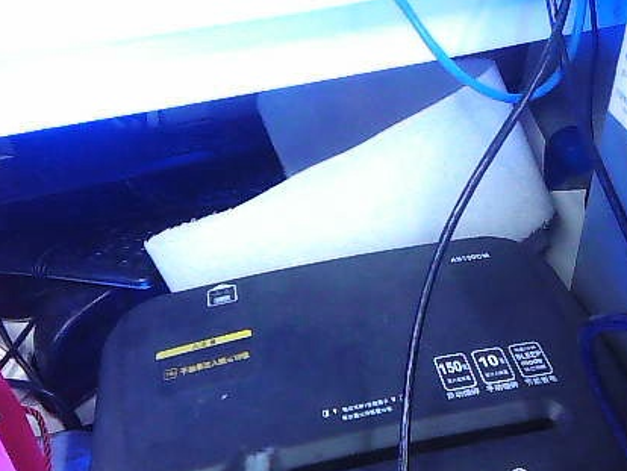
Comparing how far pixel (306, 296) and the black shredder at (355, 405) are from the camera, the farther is pixel (306, 296).
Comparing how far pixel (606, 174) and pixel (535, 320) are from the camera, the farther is pixel (535, 320).
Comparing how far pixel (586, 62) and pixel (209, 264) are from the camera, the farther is pixel (209, 264).
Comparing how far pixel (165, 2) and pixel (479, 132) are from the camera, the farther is pixel (479, 132).
